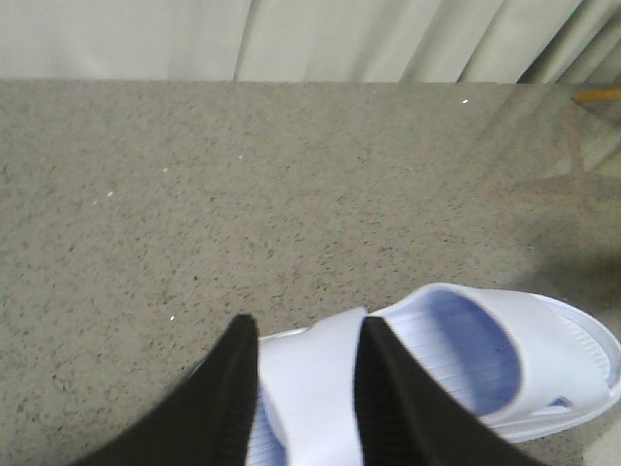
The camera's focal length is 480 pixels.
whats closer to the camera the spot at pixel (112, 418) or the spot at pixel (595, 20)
the spot at pixel (112, 418)
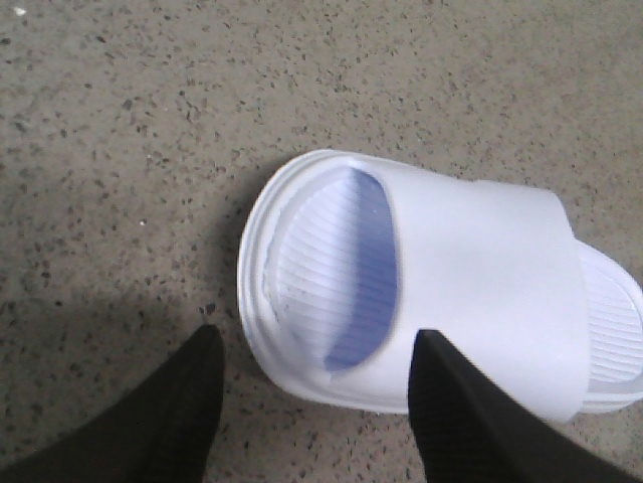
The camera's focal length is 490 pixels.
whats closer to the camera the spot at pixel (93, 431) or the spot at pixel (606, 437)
the spot at pixel (93, 431)
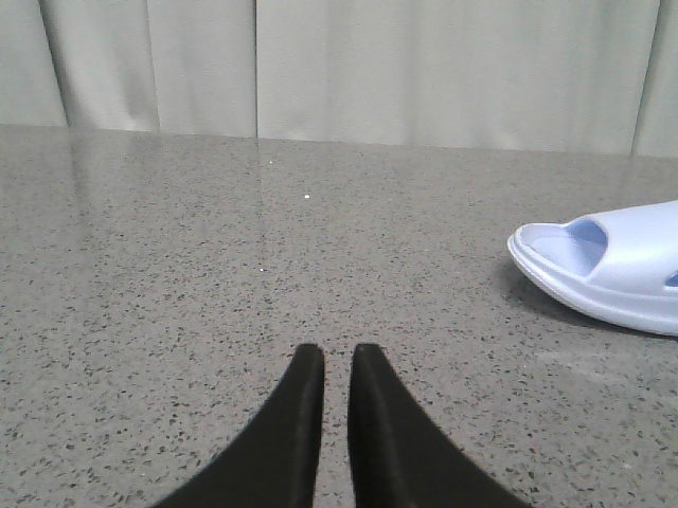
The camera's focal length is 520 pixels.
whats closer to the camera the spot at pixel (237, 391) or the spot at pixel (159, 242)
the spot at pixel (237, 391)
